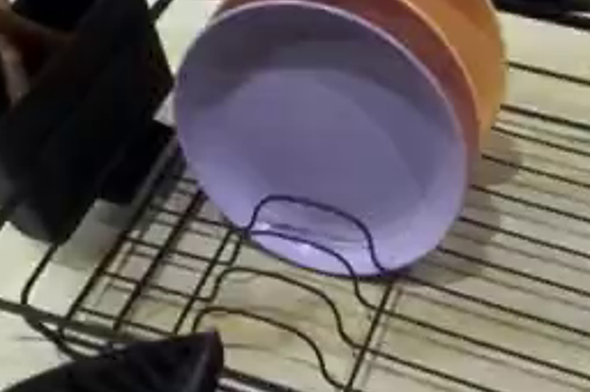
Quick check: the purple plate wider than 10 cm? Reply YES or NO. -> YES
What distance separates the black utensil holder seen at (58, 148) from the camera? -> Roughly 47.6 cm
